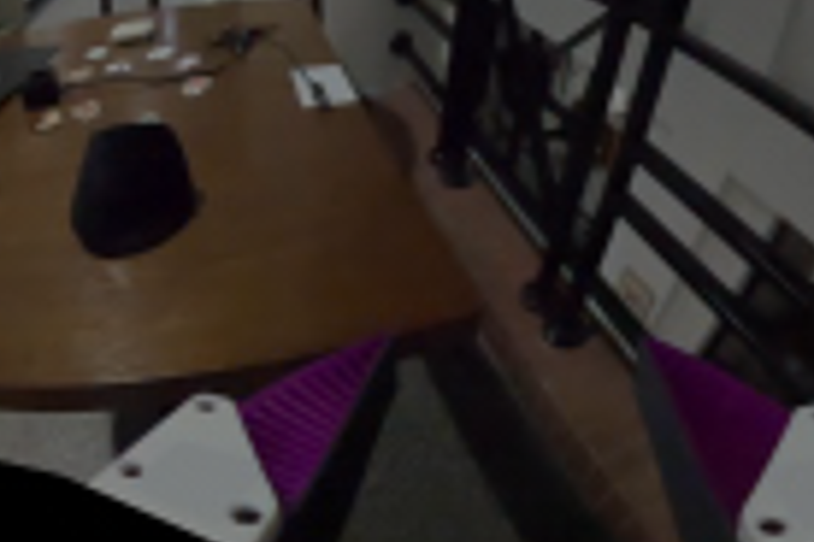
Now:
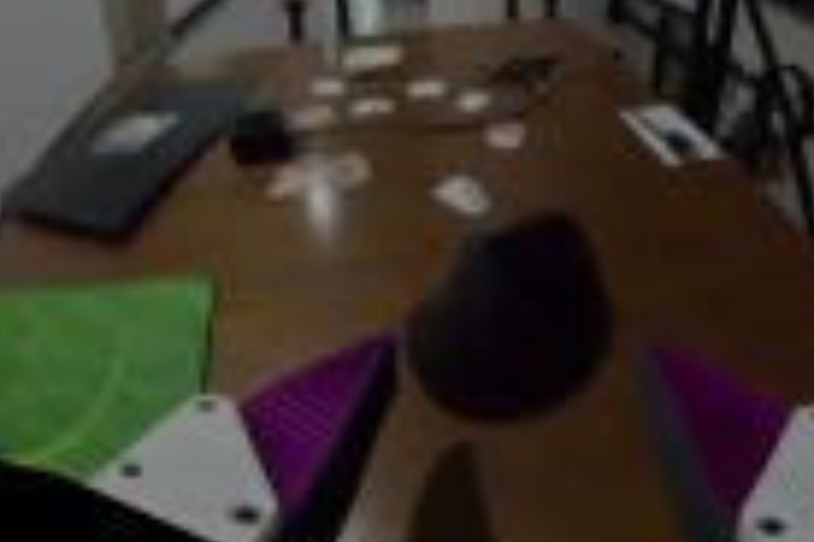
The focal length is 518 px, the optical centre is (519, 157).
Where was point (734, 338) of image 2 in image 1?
[280, 225]
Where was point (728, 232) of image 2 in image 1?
[322, 155]
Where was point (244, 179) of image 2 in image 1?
[26, 118]
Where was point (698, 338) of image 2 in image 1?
[253, 222]
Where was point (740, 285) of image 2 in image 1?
[307, 191]
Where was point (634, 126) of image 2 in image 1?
[294, 80]
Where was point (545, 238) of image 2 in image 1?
[138, 135]
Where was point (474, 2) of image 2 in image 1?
out of view
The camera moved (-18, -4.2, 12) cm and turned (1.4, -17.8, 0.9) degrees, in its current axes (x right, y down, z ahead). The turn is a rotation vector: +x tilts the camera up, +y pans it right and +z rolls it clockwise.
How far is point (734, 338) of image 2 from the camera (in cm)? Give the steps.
Match in image 1: (280, 225)
Lens distortion: too large to triangulate
Depth ≈ 26.0 cm
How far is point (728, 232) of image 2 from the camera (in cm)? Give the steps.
Match in image 1: (322, 155)
Lens distortion: too large to triangulate
Depth ≈ 34.2 cm
